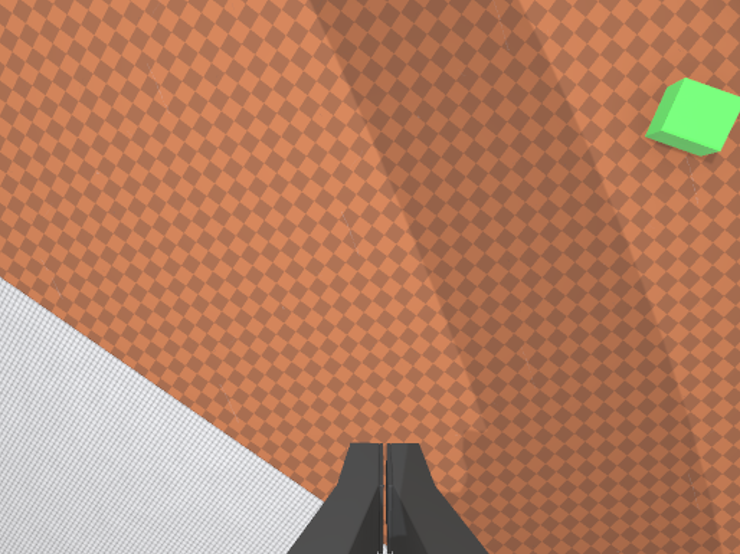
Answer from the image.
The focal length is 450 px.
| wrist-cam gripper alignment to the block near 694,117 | Right 22.6cm / up 13.1cm |
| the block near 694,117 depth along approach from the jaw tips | 24.7cm |
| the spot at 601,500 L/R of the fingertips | Right |
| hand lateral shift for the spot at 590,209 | Right 17.1cm |
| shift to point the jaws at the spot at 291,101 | Left 7.1cm / up 15.1cm |
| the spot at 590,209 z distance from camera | 36.9cm |
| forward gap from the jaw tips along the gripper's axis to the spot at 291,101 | 29.1cm |
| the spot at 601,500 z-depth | 42.3cm |
